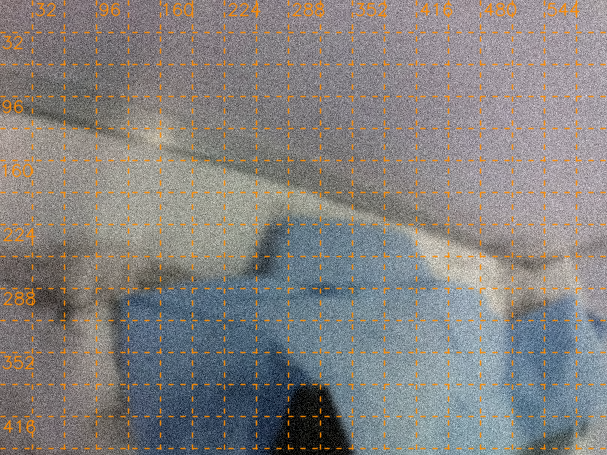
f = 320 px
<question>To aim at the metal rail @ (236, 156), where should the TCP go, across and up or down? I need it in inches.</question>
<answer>1.7 inches to the left, 2.1 inches up</answer>
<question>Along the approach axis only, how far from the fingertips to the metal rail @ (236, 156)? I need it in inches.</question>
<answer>approx. 4.8 inches</answer>
